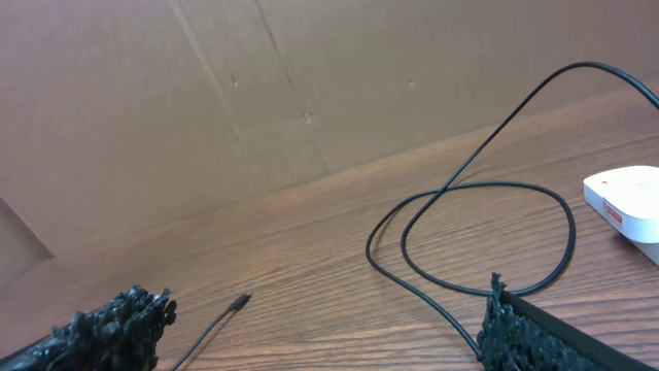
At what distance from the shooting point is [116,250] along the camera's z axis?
75.8 centimetres

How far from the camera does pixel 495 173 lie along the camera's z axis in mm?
444

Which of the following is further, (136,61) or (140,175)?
(140,175)

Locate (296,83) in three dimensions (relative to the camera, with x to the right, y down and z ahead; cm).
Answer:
(-5.4, -17.7, 59.2)

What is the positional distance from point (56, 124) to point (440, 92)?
778mm

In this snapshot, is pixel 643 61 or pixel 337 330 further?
pixel 643 61

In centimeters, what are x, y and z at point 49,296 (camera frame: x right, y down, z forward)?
(-57.1, 23.2, 68.4)

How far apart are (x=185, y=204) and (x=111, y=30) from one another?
1.195ft

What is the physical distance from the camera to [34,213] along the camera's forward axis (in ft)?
2.740

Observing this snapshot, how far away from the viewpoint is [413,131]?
1.972ft

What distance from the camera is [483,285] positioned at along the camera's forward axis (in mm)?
302

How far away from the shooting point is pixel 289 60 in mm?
574

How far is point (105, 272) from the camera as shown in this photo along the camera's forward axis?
676mm

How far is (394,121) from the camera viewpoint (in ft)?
1.957

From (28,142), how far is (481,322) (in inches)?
36.89

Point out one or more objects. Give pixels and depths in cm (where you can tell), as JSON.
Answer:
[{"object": "cable", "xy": [240, 302]}, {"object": "cardboard wall", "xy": [257, 113], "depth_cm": 62.8}]

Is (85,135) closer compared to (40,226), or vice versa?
(85,135)

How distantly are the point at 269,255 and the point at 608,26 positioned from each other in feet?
1.968
